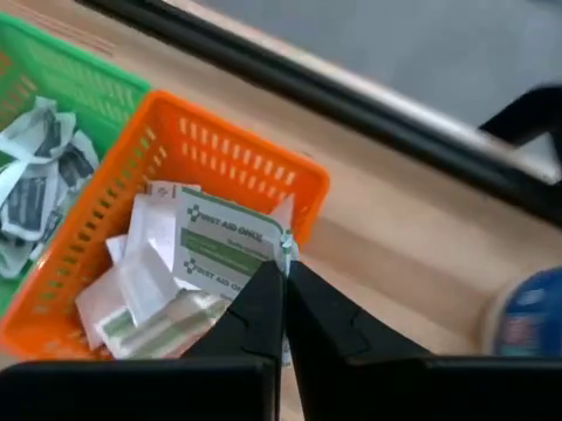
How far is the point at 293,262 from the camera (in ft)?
0.346

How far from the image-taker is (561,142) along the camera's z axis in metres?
0.262

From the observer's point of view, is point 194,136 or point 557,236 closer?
point 194,136

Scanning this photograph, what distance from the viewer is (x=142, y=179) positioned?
0.752 feet

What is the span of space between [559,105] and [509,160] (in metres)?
0.043

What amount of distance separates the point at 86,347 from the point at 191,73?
19.6 centimetres

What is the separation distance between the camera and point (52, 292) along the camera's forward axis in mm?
191

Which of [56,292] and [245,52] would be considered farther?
[245,52]

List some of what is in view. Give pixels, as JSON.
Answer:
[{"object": "green-and-white packet", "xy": [219, 244]}]

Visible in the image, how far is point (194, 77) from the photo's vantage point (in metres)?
0.273

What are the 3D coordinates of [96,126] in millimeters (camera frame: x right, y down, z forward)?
(-129, -59, 255)

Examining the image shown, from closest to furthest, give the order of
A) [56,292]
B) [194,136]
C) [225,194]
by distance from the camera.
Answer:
[56,292] → [194,136] → [225,194]

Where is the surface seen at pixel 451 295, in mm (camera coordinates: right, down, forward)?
(109, 55, 254)

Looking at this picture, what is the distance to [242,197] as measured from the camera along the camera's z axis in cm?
25.3

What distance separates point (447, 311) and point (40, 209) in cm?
26.4

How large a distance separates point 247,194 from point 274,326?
18.7 centimetres

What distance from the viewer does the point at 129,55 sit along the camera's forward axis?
27.3cm

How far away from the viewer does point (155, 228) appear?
220mm
